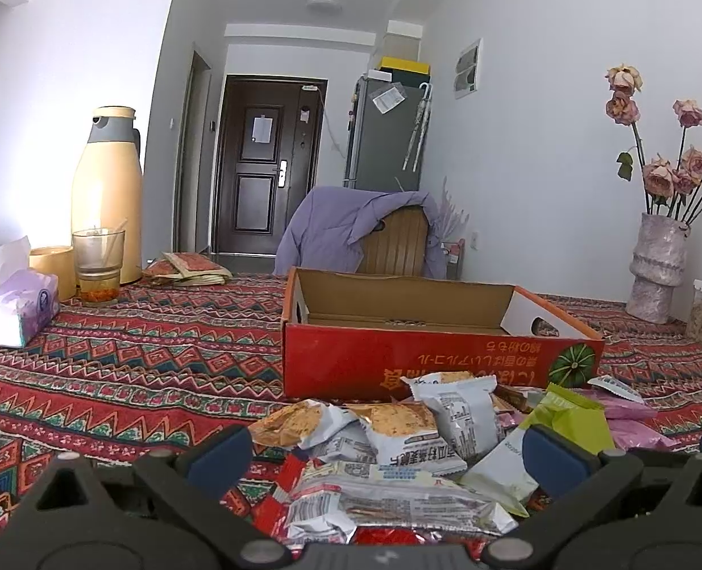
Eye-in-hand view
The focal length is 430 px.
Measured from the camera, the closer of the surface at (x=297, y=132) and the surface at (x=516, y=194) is the surface at (x=516, y=194).
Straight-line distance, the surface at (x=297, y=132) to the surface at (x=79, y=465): 5.03 m.
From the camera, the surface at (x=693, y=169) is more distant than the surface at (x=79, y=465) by 0.54 m.
